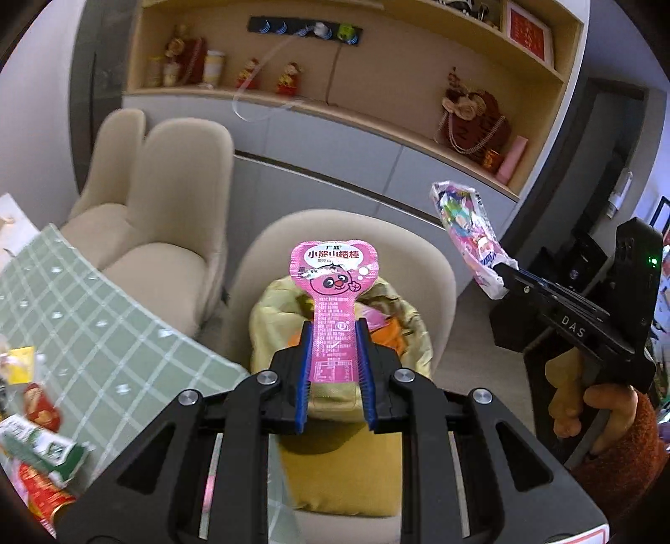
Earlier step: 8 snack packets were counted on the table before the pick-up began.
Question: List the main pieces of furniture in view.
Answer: Table, beige chairs, grey cabinets, wooden shelf

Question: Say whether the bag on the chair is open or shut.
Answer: Open

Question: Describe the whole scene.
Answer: A black gripper with blue fingertips holds up a pink snack packet in a dining area. Beige chairs stand around a table with a green checked cloth and some snack packets, and grey cabinets with a wooden display shelf line the wall behind. On the right, a person's hand holds a second black gripper with another colourful packet in it.

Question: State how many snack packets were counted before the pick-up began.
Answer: 8 packets

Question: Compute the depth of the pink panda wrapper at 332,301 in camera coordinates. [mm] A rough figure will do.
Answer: 120

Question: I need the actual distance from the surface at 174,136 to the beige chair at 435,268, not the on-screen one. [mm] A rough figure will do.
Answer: 818

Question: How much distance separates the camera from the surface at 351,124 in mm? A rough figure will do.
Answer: 656

